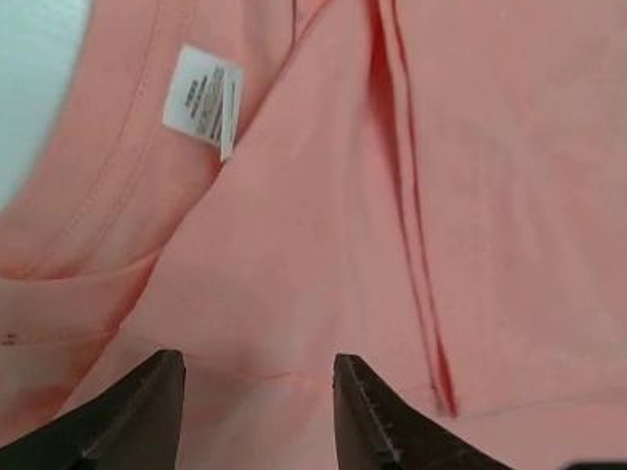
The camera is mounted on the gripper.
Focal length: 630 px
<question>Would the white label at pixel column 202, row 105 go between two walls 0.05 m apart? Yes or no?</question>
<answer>yes</answer>
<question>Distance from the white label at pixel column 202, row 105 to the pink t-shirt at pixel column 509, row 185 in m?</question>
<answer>0.112</answer>
